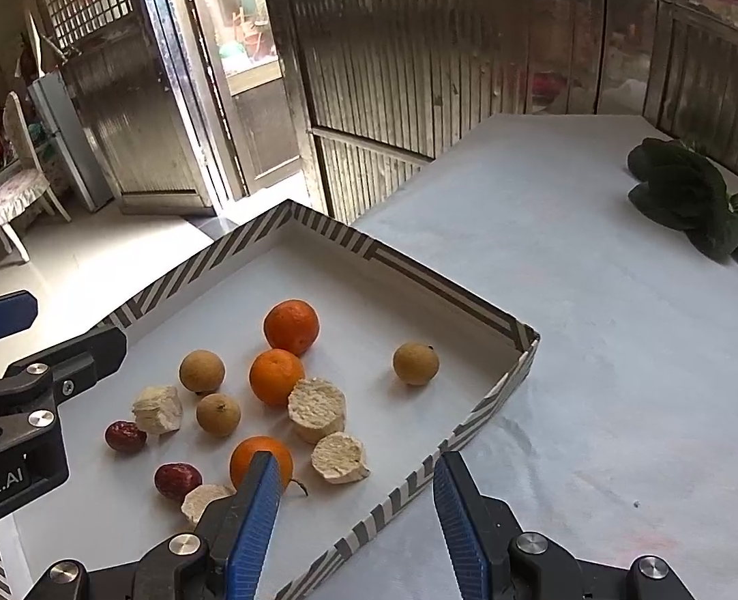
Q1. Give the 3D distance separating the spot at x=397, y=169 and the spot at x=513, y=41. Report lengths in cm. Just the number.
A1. 45.6

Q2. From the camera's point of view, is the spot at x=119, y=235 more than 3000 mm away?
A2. No.

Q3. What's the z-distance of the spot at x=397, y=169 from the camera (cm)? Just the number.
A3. 97.2

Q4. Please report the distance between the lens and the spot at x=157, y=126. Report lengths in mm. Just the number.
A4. 1664

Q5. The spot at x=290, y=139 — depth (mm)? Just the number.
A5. 2069

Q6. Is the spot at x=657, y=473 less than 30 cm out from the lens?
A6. Yes.

